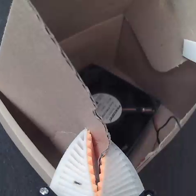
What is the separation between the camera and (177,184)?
0.29m

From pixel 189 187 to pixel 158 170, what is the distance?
74 mm

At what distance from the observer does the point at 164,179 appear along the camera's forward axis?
11.29 inches

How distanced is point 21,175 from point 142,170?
0.504 ft

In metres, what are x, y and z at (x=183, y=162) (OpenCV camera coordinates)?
(0.130, 0.098, 0.307)

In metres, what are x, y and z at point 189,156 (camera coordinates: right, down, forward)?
(0.143, 0.090, 0.316)

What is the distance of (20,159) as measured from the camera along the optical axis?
0.22 metres

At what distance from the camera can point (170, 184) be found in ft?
0.95

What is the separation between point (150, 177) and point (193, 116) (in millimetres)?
131

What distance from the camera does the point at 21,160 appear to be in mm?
223

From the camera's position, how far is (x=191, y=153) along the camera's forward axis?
0.32 m

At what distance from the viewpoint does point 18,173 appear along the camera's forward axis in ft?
0.71

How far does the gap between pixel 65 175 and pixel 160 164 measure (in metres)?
0.22

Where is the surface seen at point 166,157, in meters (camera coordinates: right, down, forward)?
(0.097, 0.084, 0.298)

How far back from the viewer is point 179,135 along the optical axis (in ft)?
1.04

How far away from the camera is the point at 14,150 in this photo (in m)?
0.22

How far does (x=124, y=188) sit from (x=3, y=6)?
0.28 m

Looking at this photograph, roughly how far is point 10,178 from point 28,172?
22 mm

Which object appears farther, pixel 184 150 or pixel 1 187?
pixel 184 150
